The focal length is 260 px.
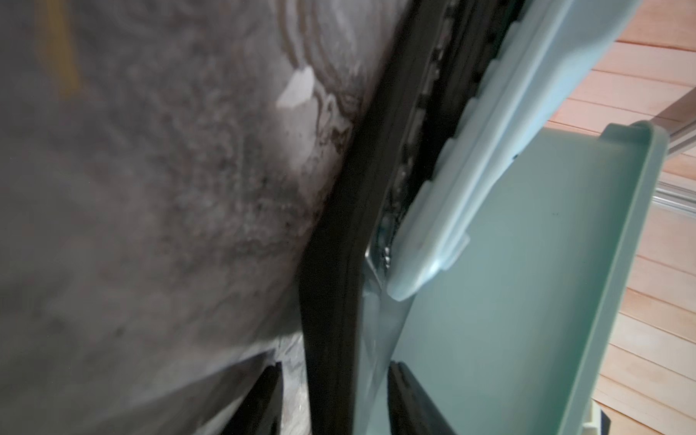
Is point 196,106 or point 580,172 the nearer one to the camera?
point 196,106

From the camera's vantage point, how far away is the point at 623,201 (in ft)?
0.544

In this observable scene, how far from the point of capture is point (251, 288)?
0.063 m

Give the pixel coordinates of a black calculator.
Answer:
(332, 290)

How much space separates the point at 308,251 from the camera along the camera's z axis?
0.079 metres

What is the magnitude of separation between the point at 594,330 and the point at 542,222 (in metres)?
0.063

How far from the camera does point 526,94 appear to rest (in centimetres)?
6.9

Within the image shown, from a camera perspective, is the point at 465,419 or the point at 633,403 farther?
the point at 633,403

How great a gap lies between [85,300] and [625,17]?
0.417 feet

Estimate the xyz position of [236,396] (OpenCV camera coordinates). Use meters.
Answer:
(-0.034, 0.052, 0.076)

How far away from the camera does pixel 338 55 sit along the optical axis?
0.207 feet

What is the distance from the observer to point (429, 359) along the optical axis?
0.170 meters

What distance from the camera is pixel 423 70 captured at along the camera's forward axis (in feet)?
0.248

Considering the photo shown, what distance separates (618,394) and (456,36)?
0.815 metres

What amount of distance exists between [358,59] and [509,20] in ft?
0.139

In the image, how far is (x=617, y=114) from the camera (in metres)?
0.504

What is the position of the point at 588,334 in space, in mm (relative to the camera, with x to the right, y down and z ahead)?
(135, 62, 150)

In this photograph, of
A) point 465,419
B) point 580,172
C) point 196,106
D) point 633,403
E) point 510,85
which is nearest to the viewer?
point 196,106
